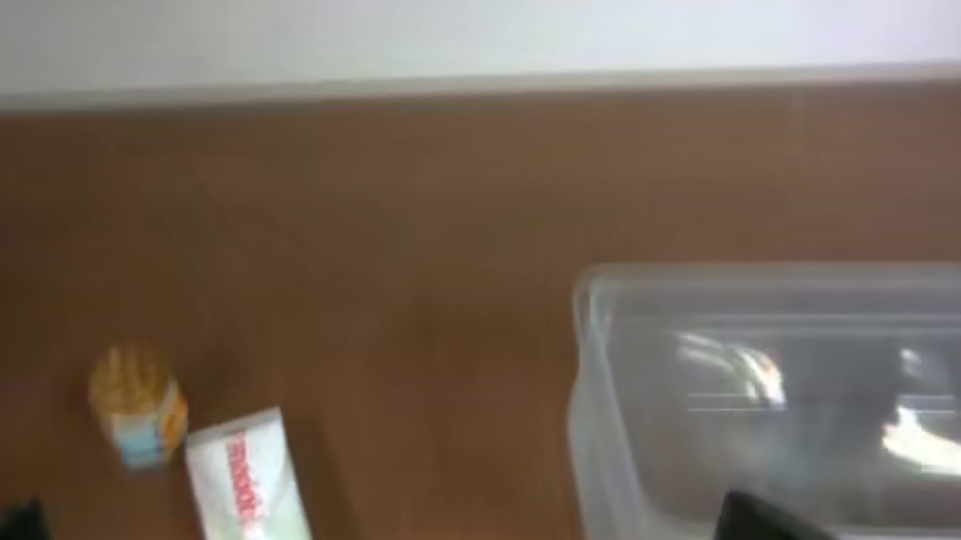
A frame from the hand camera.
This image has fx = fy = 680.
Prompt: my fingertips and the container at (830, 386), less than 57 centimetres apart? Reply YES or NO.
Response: YES

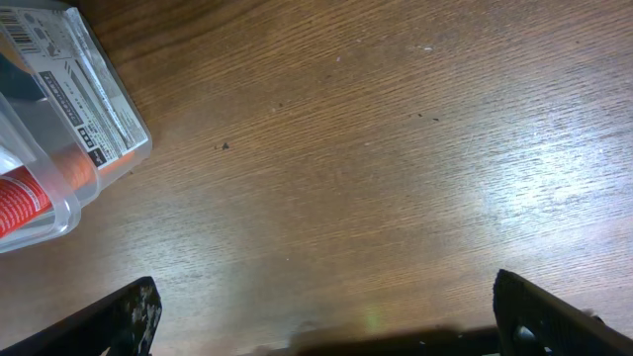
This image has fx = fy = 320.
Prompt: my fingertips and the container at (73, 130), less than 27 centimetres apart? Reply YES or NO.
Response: YES

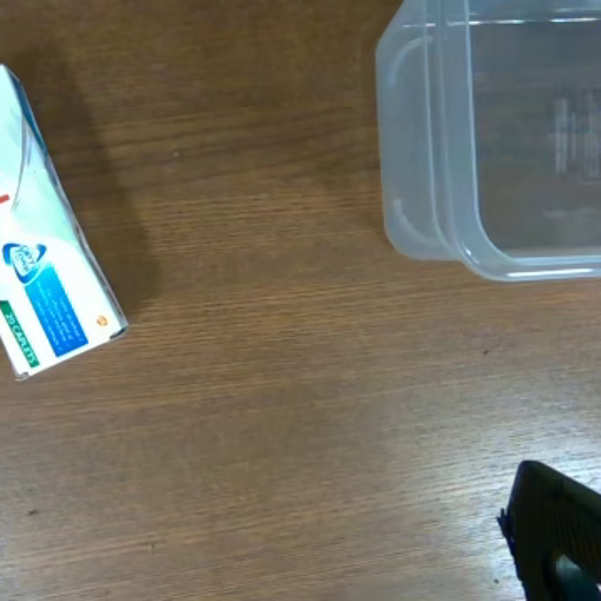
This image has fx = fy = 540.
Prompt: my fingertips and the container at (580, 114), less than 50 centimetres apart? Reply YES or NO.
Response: YES

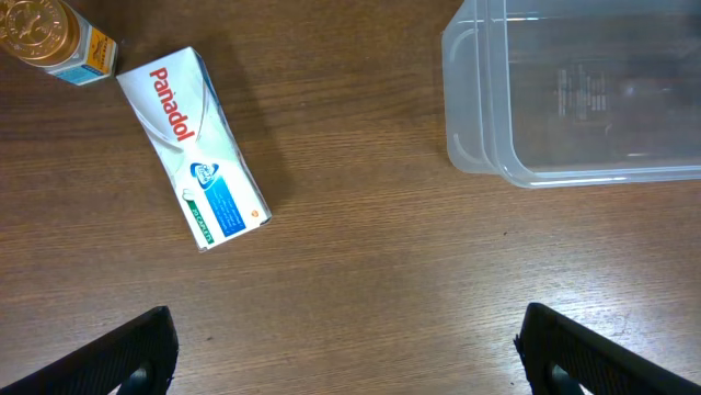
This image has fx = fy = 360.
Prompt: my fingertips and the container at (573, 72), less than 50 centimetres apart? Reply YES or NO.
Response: YES

